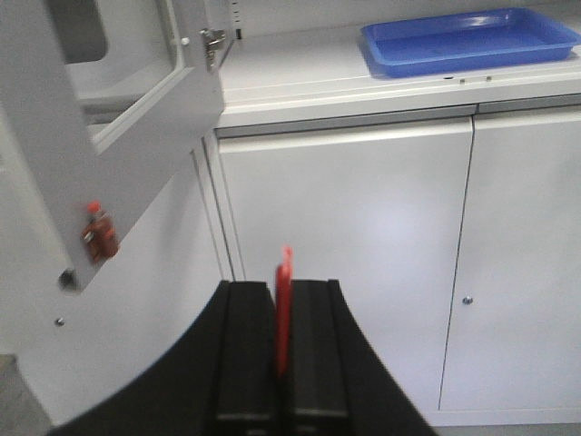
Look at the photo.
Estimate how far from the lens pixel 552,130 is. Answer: 70.3 cm
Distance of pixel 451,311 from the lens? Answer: 92.2 cm
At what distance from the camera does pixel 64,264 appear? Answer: 36.8 cm
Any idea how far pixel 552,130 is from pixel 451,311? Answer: 41.0 cm
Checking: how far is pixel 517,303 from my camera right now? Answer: 90.1 cm
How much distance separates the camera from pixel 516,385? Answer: 104.2 cm
